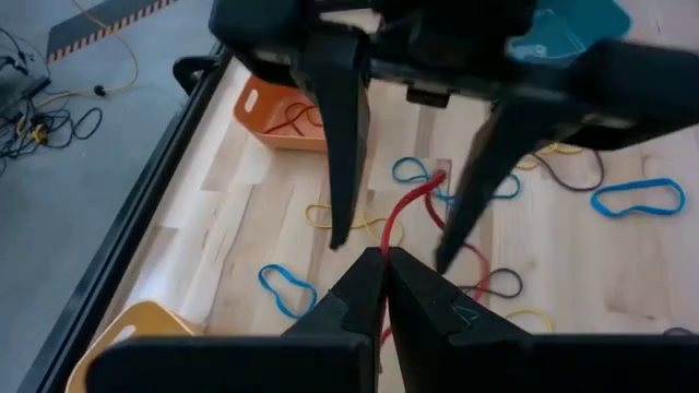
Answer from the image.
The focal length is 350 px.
Q1. Of pixel (536, 328) and pixel (485, 128), which sits deeper in the scene?
A1. pixel (536, 328)

Q2. How far away does pixel (46, 312) sit from the point where this was shot? (Unit: mm) Number only.
A2. 1492

Q3. Is pixel (609, 309) nearer the camera than pixel (569, 181) is?
A3. Yes.

Q4. What's the length of the vector from pixel (609, 309) to pixel (468, 126)? (Unit: mm) Number only.
A4. 223

Q5. Depth to pixel (468, 126), please. (Unit: mm) Number only.
A5. 401

Q6. Tell me the distance from the camera to pixel (642, 197). (Unit: mm) Number only.
A6. 319

Q7. what's the real distance pixel (536, 328) to pixel (569, 181)
(Unit: mm) Number only.
A7. 147

